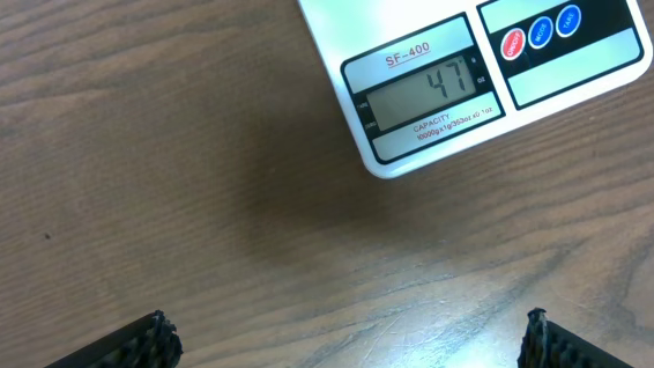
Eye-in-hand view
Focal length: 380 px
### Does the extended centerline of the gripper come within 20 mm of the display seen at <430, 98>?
nope

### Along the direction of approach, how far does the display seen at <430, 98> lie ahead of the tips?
approx. 119 mm

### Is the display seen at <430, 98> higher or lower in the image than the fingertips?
higher

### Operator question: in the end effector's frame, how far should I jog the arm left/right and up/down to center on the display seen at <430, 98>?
40 mm to the right, 39 mm up

